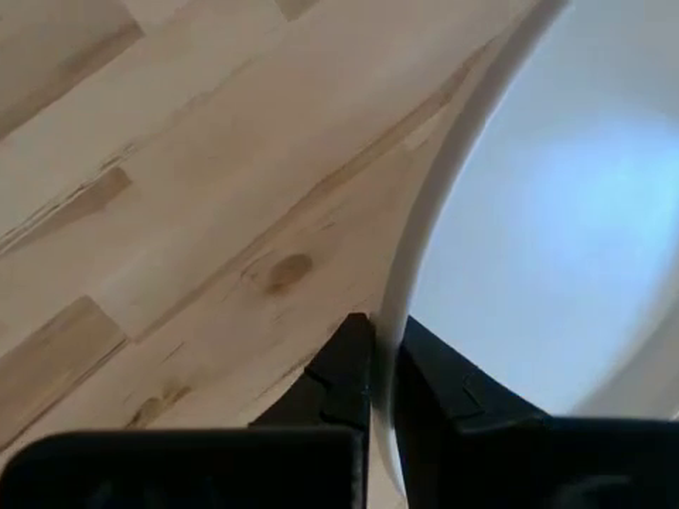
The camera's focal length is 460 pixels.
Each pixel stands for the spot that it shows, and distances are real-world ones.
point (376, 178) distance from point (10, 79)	8.2 inches
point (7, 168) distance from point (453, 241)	9.7 inches
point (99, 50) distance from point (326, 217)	6.1 inches
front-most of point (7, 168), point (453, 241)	point (453, 241)
